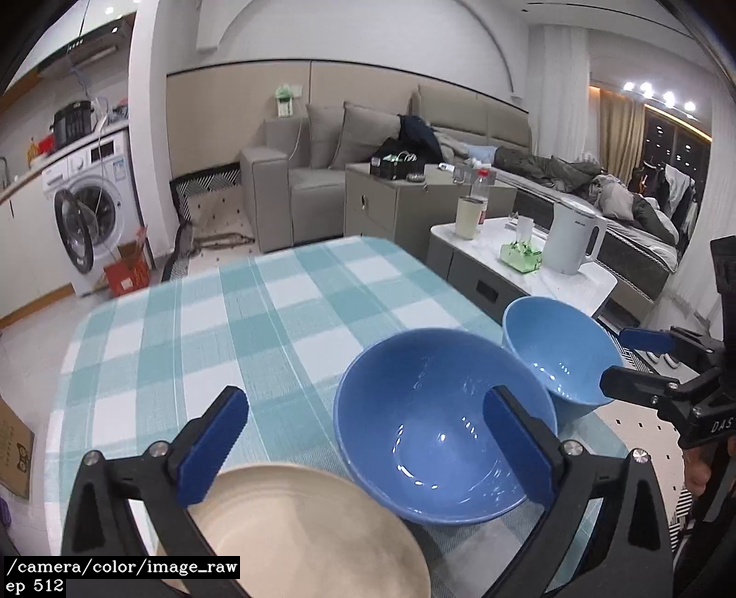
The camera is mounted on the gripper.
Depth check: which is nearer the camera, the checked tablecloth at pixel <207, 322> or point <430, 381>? point <430, 381>
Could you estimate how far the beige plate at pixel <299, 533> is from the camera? approximately 6.2 inches
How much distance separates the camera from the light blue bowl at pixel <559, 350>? approximately 11.9 inches
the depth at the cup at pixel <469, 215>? approximately 32.1 inches
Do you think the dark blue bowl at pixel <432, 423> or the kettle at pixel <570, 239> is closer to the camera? the dark blue bowl
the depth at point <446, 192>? approximately 37.8 inches
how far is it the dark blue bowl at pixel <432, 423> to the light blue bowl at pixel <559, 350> approximately 8.1 inches
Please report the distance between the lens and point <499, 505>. approximately 5.3 inches
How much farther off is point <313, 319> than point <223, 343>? approximately 2.0 inches
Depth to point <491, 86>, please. approximately 84.0 inches
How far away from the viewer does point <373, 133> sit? approximately 59.7 inches
